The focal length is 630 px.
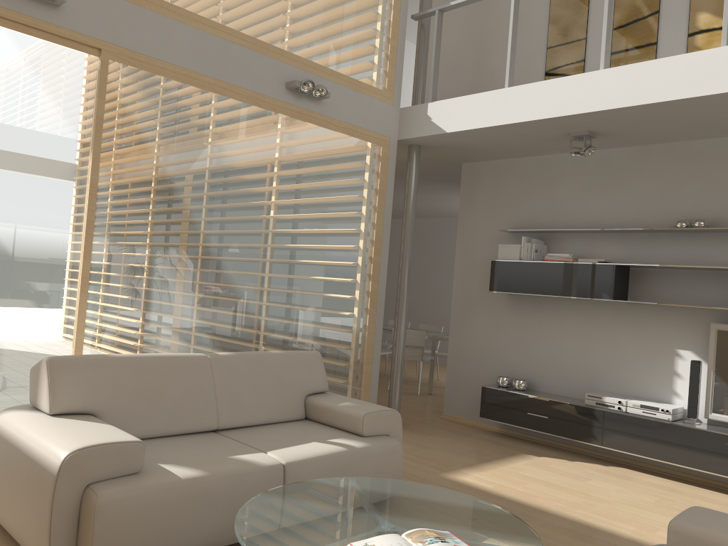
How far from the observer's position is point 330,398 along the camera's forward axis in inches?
158

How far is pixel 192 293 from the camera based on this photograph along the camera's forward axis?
14.6ft

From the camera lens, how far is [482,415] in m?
5.97

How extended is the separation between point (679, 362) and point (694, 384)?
253mm

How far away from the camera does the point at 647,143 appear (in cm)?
533

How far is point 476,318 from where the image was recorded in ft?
21.2

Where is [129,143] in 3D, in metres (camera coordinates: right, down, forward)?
(-1.52, -0.83, 4.08)

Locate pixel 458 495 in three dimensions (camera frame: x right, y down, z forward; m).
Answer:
(0.44, 1.03, 2.93)

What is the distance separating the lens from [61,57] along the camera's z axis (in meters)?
3.79

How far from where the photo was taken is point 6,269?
362 centimetres

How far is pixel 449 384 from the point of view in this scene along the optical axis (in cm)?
663

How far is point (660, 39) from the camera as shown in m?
5.35

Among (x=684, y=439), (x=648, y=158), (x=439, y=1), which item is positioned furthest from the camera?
(x=439, y=1)

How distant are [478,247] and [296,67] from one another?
2.65 m

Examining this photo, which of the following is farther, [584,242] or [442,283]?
[442,283]

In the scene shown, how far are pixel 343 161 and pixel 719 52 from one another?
9.36ft

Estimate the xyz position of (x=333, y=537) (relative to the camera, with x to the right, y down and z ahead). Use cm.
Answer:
(-11, 98, 233)

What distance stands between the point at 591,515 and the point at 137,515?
9.04ft

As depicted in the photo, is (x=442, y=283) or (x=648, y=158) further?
(x=442, y=283)

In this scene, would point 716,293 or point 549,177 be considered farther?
point 549,177

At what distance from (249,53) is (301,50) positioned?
510 mm

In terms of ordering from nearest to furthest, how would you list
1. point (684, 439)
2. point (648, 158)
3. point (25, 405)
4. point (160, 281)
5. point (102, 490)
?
point (102, 490), point (25, 405), point (160, 281), point (684, 439), point (648, 158)

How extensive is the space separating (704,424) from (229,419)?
11.9 ft
